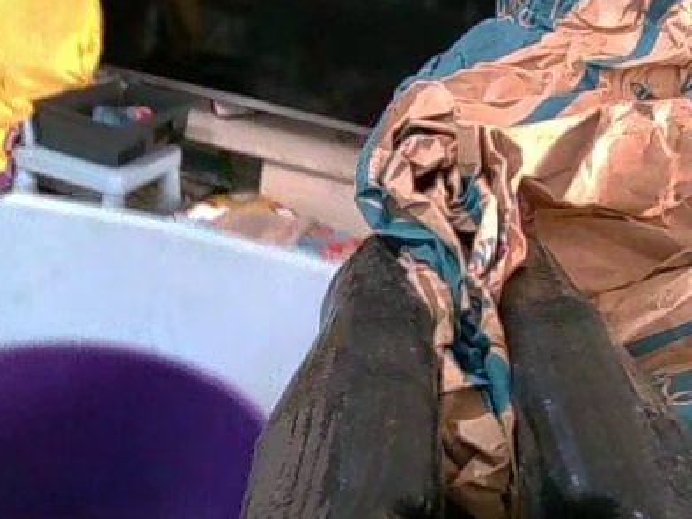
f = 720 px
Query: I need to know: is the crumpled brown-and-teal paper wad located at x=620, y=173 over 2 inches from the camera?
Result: yes
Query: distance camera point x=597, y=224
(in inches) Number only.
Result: 4.2
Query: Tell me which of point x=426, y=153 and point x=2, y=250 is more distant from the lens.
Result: point x=2, y=250
